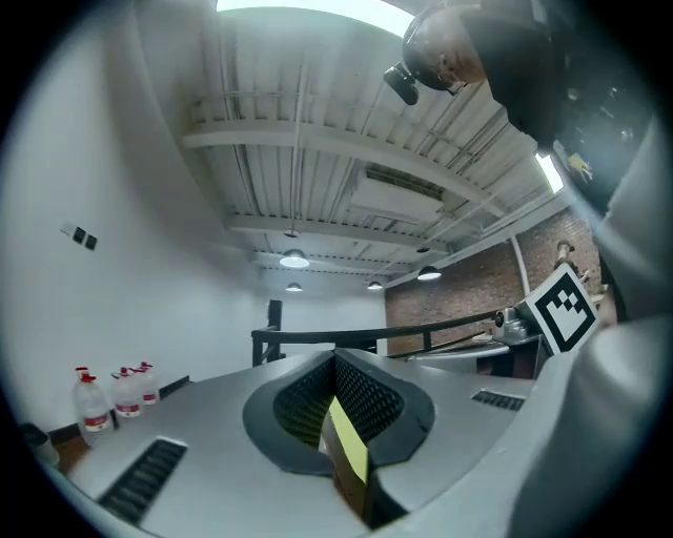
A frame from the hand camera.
farther from lens, the spot at pixel (239, 159) or the spot at pixel (337, 130):
The spot at pixel (239, 159)
distance from the spot at pixel (284, 193) to the spot at pixel (337, 130):
1.4 m
depth at the spot at pixel (451, 292):
4.2 m
camera depth of the spot at pixel (332, 194):
2.4 m
the spot at pixel (196, 311)/the spot at pixel (284, 193) closer to camera:
The spot at pixel (196, 311)
depth of the spot at pixel (353, 185):
2.1 m
3D distance between the spot at pixel (196, 311) and the spot at pixel (239, 159):
2.2 m
